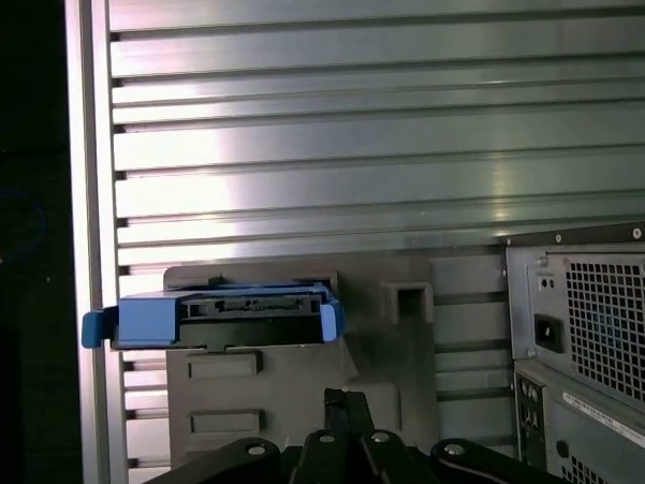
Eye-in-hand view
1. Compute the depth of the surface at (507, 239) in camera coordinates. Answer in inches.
13.4 inches.
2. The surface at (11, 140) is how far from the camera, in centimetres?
I'd say 117.1 centimetres.
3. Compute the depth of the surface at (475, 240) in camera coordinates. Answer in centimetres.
Depth: 35.6 centimetres.
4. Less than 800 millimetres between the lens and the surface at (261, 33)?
yes
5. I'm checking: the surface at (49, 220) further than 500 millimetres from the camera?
yes
